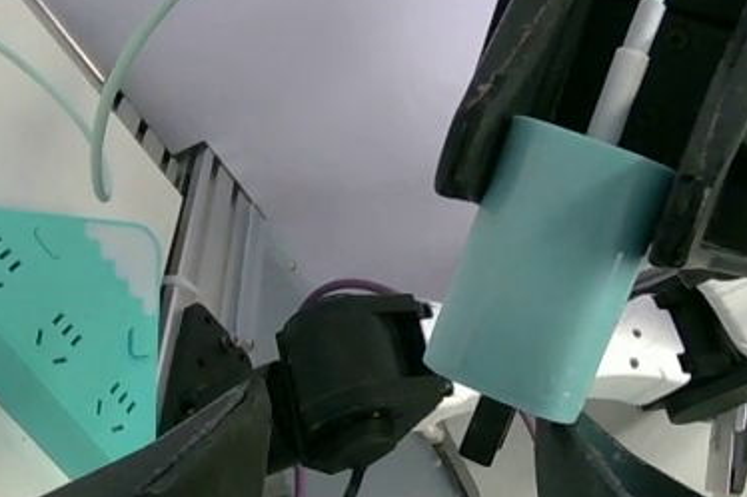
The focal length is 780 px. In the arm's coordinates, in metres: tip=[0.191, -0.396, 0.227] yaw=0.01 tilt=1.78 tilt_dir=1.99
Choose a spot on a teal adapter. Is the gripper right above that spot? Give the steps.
Teal adapter: at (546, 280)
Going straight down, the gripper lands: left of the picture
Offset right in the picture ≈ -0.020 m (measured in the arm's xy plane; from this camera angle, the point appears right of the landing spot)
Offset up in the picture ≈ -0.023 m
Picture right, in the arm's axes = (cos(yaw), sin(yaw)) = (cos(0.01), sin(0.01)) = (1.000, 0.010)
Picture up, in the arm's axes = (-sin(yaw), cos(yaw)) = (-0.010, 1.000)
Move = offset right * picture right + offset up * picture up = -0.020 * (1.000, 0.010) + (-0.023) * (-0.010, 1.000) = (-0.020, -0.023) m
New position = tip + move = (0.191, -0.396) + (-0.020, -0.023) = (0.171, -0.419) m
Distance to move = sqrt((-0.020)^2 + (-0.023)^2) = 0.030 m
Lined up (within 0.02 m)? 0.030 >= 0.02, so no
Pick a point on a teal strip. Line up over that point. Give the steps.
Teal strip: at (26, 338)
Going straight down, the gripper lands: left of the picture
Offset right in the picture ≈ -0.018 m (measured in the arm's xy plane; from this camera angle, the point appears right of the landing spot)
Offset up in the picture ≈ 0.165 m
Picture right, in the arm's axes = (cos(yaw), sin(yaw)) = (cos(0.01), sin(0.01)) = (1.000, 0.010)
Picture up, in the arm's axes = (-sin(yaw), cos(yaw)) = (-0.010, 1.000)
Move = offset right * picture right + offset up * picture up = -0.018 * (1.000, 0.010) + 0.165 * (-0.010, 1.000) = (-0.020, 0.165) m
New position = tip + move = (0.191, -0.396) + (-0.020, 0.165) = (0.171, -0.231) m
Distance to move = sqrt((-0.020)^2 + 0.165^2) = 0.166 m
Lined up before moving (within 0.02 m)? 0.166 >= 0.02, so no
